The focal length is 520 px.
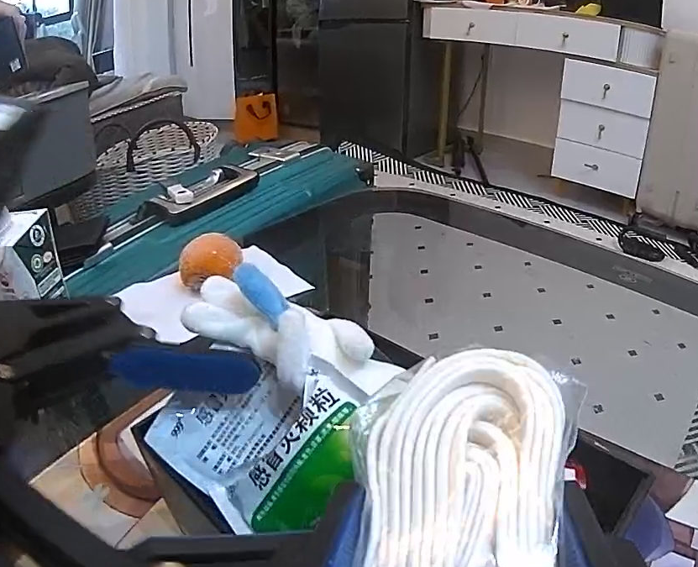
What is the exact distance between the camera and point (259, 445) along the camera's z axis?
224mm

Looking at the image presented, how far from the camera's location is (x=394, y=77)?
217.0 cm

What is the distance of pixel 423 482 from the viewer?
0.11 metres

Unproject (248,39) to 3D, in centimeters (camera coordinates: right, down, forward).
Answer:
(-66.7, -148.7, 287.0)

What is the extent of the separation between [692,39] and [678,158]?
0.44 meters

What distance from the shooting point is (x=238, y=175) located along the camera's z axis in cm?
73.3

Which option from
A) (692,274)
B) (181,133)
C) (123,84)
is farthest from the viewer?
(123,84)

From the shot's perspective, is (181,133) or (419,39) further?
(419,39)

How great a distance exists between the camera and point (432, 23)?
6.476 feet

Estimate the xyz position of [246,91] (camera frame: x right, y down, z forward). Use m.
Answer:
(-0.673, -1.199, 3.038)

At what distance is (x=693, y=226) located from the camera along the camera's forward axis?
1543 mm

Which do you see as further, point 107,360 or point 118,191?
point 118,191

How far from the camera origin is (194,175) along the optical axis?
0.78 m

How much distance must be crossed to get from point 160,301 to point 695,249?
172.2 centimetres

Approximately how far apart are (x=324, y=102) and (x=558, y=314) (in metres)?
2.31

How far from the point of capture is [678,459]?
251 millimetres

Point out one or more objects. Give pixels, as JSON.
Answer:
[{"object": "bagged rope coil", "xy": [461, 516]}]

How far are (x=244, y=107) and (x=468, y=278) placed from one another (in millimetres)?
2680
